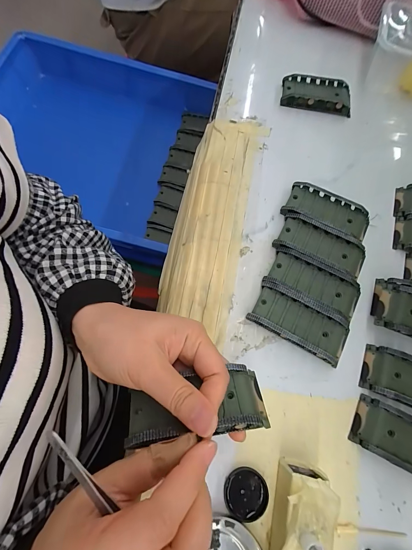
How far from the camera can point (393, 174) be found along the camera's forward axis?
330 millimetres

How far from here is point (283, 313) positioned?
262 millimetres

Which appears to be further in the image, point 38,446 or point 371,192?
point 371,192

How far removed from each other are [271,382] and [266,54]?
47.8 cm

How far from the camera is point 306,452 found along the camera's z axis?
9.20 inches

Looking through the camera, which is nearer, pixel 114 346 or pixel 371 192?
pixel 114 346

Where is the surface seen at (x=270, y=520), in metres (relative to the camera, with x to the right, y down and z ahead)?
(0.053, 0.201, 0.216)

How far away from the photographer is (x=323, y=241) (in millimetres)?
287

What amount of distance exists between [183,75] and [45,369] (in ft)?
1.806

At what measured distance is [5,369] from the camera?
161 mm

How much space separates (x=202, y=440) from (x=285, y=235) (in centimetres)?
21.6

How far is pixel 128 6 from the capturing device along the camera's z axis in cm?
61.4

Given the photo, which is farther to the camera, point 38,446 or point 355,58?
point 355,58

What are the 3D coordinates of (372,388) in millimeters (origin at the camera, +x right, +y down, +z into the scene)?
(155, 106, 245)

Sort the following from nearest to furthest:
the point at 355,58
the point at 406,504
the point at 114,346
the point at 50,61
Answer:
the point at 114,346, the point at 406,504, the point at 355,58, the point at 50,61

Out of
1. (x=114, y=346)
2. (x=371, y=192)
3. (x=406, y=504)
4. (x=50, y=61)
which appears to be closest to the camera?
(x=114, y=346)

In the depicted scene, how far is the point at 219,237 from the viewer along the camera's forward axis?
0.289 metres

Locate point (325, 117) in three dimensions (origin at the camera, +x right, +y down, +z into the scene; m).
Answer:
(0.164, -0.216, 0.361)

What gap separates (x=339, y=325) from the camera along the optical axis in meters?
0.257

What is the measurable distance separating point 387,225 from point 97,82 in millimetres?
595

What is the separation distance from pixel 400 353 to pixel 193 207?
0.837 ft

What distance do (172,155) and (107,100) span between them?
0.204 m

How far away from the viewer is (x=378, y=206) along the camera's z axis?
31.9 cm
